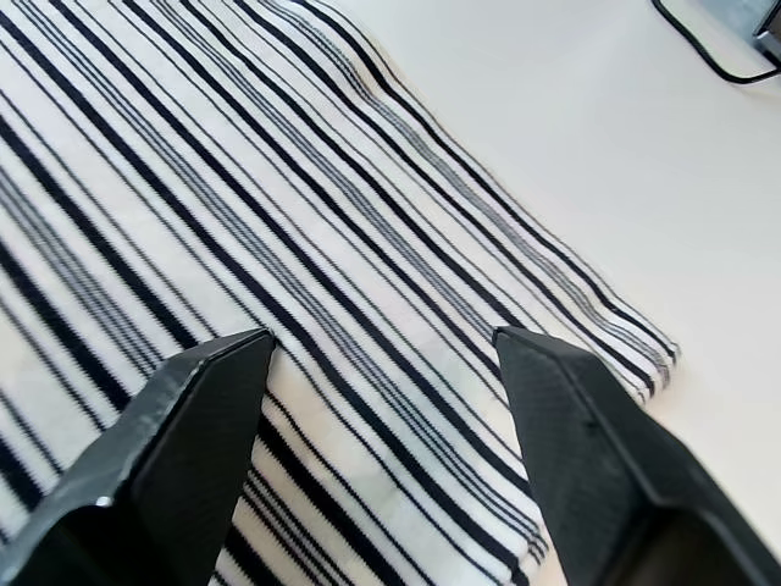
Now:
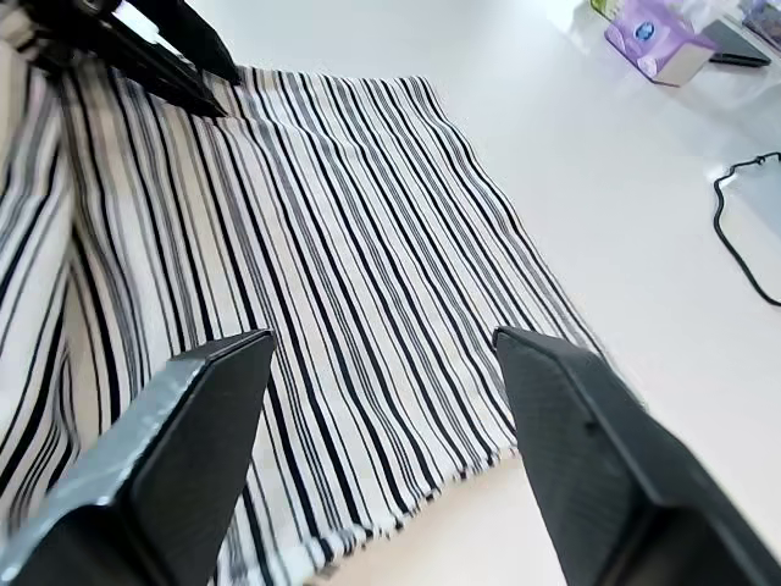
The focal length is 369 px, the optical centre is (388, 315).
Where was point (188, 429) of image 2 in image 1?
on the gripper
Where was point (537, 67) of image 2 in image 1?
out of view
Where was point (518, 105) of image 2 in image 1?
out of view
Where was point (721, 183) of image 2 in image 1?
out of view
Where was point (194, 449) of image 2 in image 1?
on the gripper
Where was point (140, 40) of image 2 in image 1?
out of view
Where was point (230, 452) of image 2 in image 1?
on the gripper
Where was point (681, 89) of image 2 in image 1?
out of view
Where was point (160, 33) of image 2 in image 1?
out of view
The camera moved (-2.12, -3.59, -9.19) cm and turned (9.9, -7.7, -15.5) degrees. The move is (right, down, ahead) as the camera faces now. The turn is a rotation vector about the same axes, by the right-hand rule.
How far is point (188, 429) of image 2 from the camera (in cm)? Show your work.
In image 1: it moves with the camera, so can't triangulate
Estimated depth: about 6.3 cm
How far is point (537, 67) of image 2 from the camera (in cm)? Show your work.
In image 1: out of view, so can't triangulate
Estimated depth: about 44.2 cm
